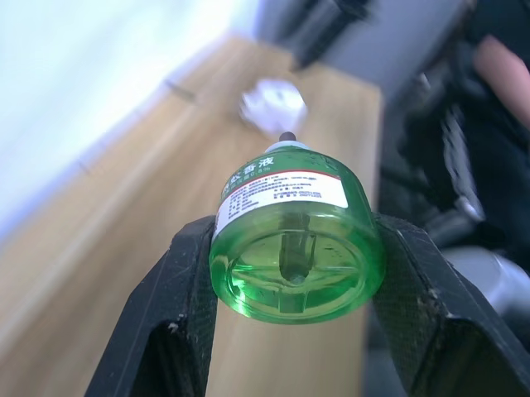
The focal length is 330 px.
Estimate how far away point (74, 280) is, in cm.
23.5
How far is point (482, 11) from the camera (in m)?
0.84
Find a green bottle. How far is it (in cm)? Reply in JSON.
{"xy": [296, 255], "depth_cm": 7.7}
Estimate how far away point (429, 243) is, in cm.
7.2
